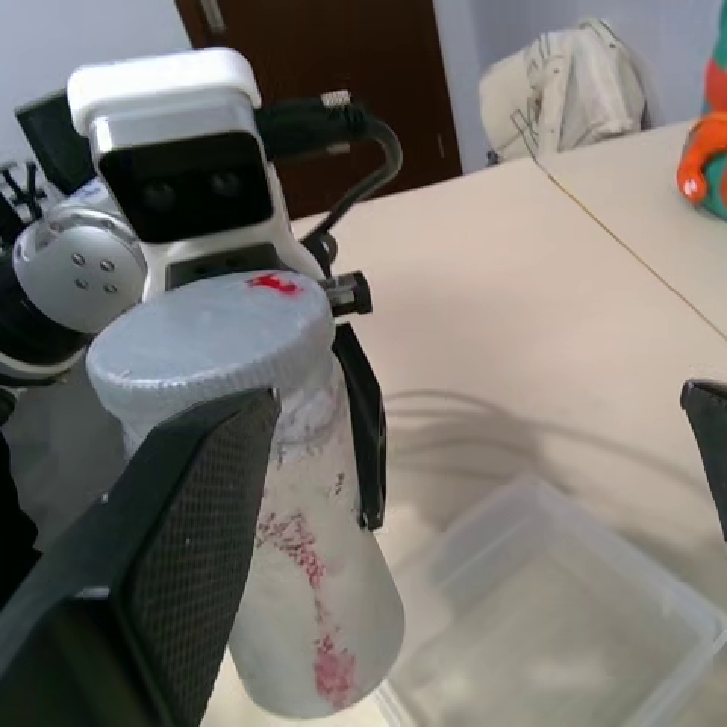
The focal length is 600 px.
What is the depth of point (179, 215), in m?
0.176
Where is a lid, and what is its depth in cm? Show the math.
Pixel: (220, 336)
Opposite edges: (88, 369), (333, 320)
Size in pixels = sqrt((333 - 88)**2 + (369 - 320)**2) = 250 px
Real size ~ 5.1 cm
Distance = focal length * real size / size in pixels = 600 * 5.1 / 250 = 12.2 cm
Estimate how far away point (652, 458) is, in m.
0.312
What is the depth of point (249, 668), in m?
0.156
